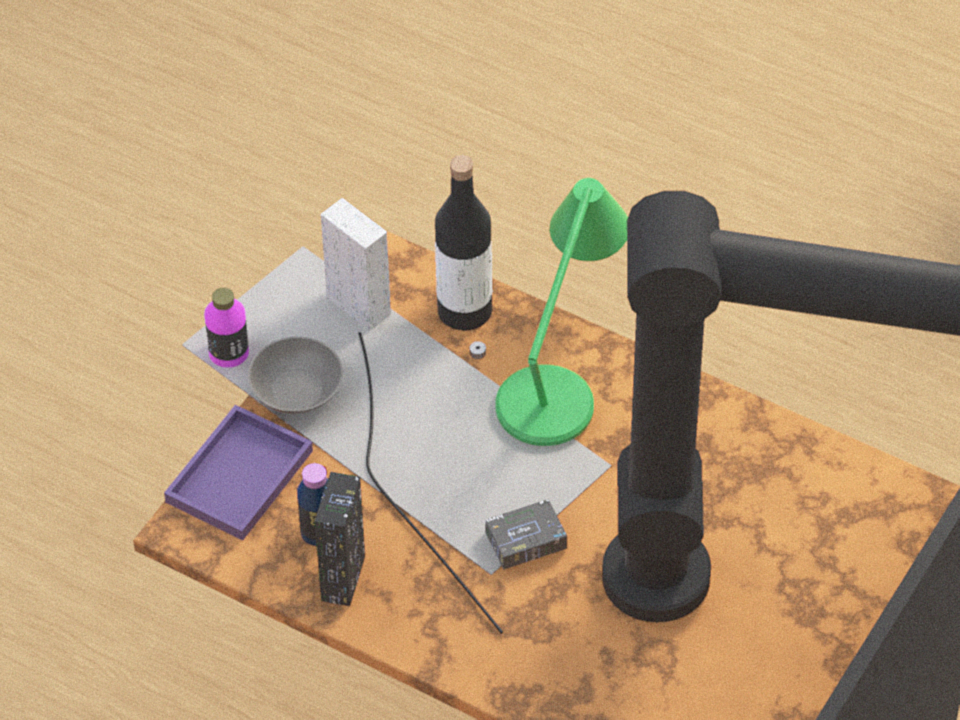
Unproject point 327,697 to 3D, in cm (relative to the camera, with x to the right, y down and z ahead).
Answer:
(-23.2, 51.3, 526.3)

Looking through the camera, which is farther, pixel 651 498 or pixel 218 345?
pixel 218 345

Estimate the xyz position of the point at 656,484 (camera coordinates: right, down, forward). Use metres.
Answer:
(0.217, 0.153, 4.250)

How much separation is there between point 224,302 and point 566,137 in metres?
1.474

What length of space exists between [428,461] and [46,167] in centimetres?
157.6

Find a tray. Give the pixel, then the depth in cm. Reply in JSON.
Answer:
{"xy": [238, 472], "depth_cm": 459.0}

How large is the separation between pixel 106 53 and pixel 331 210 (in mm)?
1575

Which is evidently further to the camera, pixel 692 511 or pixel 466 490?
pixel 466 490

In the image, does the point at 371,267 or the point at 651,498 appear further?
the point at 371,267

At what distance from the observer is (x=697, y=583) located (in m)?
4.431

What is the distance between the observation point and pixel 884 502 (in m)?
4.551

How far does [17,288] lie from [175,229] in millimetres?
287

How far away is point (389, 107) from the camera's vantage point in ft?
19.753

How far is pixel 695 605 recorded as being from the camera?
174.62 inches

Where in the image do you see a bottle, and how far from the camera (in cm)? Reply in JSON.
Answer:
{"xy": [226, 329], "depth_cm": 463.6}

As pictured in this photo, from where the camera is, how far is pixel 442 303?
4716mm

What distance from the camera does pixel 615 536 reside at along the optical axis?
448.2 cm

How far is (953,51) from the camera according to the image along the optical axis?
6089 mm

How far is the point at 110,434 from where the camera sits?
558.1cm
